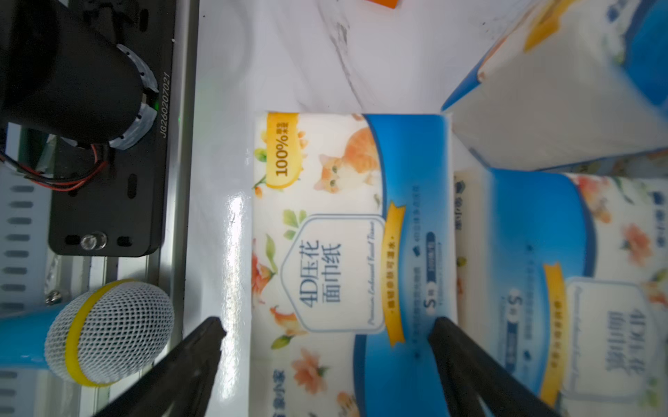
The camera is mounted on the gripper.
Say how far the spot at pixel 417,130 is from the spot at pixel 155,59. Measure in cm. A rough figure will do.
Around 18cm
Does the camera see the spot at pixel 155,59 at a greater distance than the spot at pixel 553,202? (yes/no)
Yes
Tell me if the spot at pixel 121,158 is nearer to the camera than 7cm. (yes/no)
No
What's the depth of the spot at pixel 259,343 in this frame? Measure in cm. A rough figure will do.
Around 9cm
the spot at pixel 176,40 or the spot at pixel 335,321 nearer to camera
The spot at pixel 335,321
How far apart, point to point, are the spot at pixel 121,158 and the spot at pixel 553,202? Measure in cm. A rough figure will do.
Around 24cm
